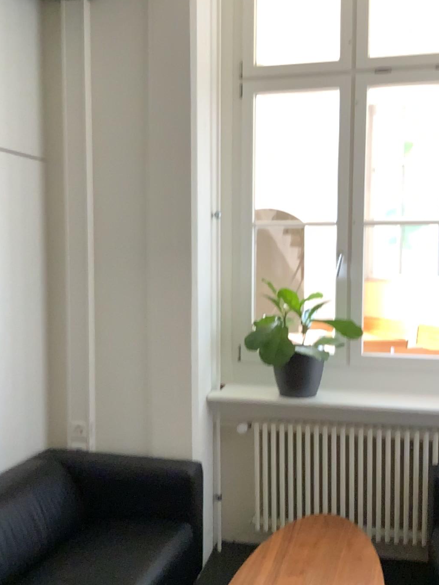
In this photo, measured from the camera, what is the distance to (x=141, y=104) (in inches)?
137

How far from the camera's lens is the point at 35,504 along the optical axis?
2.81 meters

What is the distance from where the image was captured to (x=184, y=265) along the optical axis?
11.3 ft

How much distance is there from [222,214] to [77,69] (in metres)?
1.11

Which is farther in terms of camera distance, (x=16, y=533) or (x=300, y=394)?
(x=300, y=394)

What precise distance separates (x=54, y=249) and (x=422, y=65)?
2152 millimetres

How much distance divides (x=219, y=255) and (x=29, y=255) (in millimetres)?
1075

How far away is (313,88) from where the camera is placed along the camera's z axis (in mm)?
3800

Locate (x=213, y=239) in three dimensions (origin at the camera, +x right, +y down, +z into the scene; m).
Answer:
(-0.04, -0.30, 3.94)

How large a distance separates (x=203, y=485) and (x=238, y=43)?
2.51 metres

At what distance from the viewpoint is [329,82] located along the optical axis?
376 cm

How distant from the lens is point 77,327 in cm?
355

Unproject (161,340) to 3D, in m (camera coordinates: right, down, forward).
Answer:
(-0.30, 0.24, 3.51)

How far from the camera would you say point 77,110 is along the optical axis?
11.4 ft

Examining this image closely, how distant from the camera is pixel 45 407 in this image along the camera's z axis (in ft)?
11.8

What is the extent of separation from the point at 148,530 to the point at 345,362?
1.40m

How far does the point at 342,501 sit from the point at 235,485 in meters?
0.60

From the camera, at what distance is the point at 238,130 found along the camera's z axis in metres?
3.93

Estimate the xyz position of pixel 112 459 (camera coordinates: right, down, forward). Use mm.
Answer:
(-517, 810, 3355)
